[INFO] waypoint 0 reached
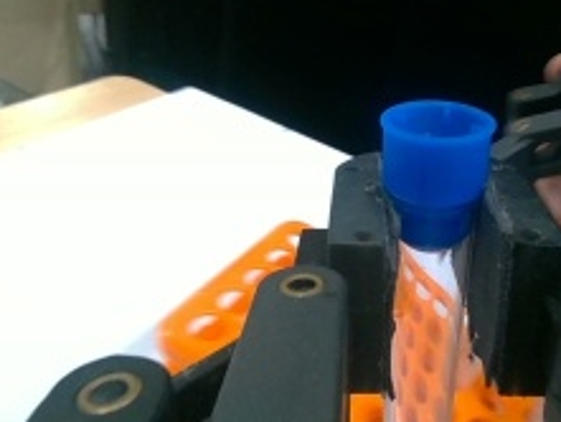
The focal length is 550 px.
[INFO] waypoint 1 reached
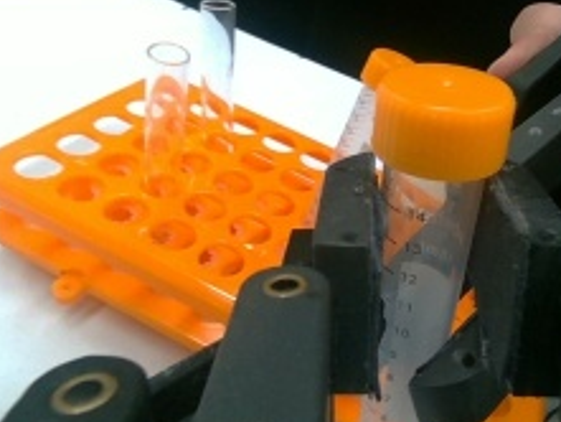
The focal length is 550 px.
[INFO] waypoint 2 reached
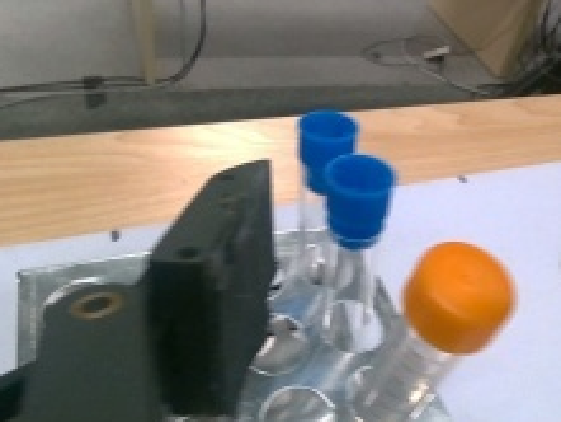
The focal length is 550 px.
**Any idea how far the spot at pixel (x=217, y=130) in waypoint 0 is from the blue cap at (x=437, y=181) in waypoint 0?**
468mm

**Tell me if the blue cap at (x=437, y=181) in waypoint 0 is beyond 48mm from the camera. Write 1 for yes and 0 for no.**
1

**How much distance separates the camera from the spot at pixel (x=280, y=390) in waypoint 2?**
144mm

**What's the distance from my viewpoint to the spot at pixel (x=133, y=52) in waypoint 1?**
436mm

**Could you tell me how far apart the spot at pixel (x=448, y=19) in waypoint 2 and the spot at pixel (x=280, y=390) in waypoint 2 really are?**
2177mm

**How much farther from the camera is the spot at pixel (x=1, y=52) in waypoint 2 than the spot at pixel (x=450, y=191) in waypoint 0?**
1519mm

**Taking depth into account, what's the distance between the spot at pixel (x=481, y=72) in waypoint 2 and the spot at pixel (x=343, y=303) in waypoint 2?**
1885mm

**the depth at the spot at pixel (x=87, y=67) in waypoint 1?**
407mm

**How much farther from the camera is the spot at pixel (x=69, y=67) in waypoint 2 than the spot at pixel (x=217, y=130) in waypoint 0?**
1050mm

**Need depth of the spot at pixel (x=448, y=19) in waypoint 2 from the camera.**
2061mm

